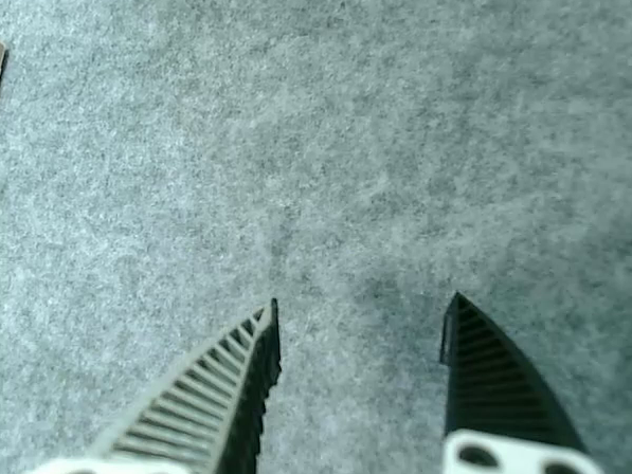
Who's closer to the camera, point (11, 195) or point (355, 161)?
A: point (355, 161)
B: point (11, 195)
A

How much distance lies between point (328, 297) and point (259, 116), point to point?
A: 2 cm
B: 7 cm
C: 3 cm
B

What's the camera's distance to point (328, 297)?
A: 2 cm
B: 7 cm
C: 15 cm
D: 3 cm
C

